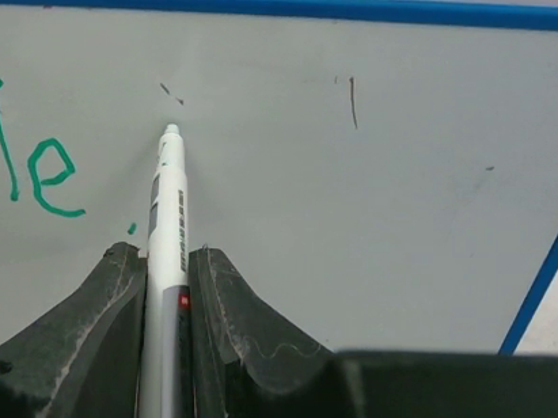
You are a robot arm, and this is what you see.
What's the front-to-back distance from point (428,121) to point (477,312), relative to the camera?
(1) 17 cm
(2) 5 cm
(3) 10 cm
Answer: (2) 5 cm
Give the depth of point (23,223) relative to the camera.
(1) 32 cm
(2) 14 cm
(3) 9 cm
(4) 21 cm
Answer: (4) 21 cm
Which of point (349,325) and point (527,19) is at the front, depth-wise?
(1) point (349,325)
(2) point (527,19)
Answer: (2) point (527,19)
